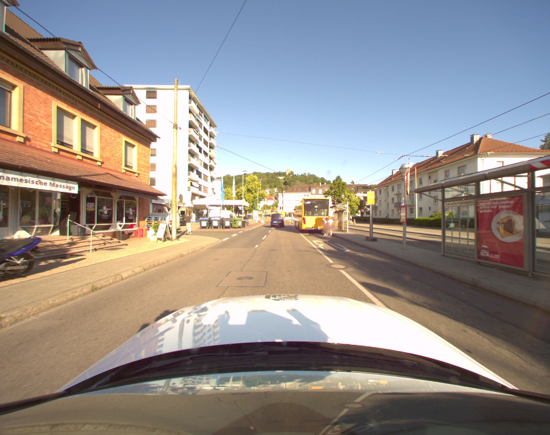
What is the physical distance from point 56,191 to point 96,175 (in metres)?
2.50

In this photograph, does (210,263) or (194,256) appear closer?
(210,263)

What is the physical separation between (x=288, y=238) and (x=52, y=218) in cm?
1219

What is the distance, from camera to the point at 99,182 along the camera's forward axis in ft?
31.9

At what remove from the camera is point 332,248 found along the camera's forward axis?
1004cm

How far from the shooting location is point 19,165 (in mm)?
6792

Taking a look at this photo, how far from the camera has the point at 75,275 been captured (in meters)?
5.23

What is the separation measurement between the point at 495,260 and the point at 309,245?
701cm

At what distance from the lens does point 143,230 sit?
1480cm

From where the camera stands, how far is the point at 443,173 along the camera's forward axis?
34.9 m

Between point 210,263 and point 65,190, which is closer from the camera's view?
point 210,263

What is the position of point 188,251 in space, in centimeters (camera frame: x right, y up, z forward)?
(-415, -160, 948)

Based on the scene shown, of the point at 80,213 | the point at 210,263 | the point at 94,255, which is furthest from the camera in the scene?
the point at 80,213

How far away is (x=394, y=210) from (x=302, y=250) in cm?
4882

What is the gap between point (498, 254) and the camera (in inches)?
219

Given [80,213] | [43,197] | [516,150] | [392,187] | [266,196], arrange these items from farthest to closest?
[266,196]
[392,187]
[516,150]
[80,213]
[43,197]

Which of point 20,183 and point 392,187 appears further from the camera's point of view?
point 392,187

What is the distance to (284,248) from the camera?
10445 millimetres

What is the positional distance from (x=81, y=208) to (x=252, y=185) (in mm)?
51328

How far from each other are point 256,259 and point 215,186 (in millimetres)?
47696

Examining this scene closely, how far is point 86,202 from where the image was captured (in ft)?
35.4

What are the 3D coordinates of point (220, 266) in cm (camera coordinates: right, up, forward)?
(-189, -159, 664)

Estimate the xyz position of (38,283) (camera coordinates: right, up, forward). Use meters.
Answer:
(-5.39, -1.48, 4.61)
